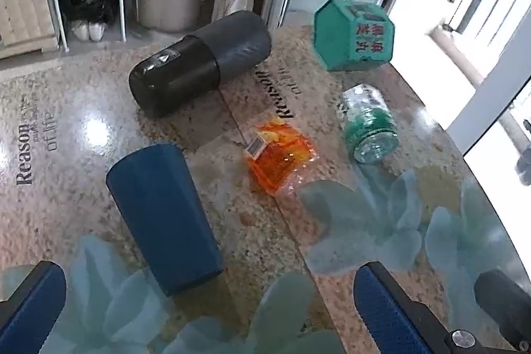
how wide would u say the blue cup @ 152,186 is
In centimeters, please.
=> 6.2
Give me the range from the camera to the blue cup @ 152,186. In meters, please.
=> 0.272
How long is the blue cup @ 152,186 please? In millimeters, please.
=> 117
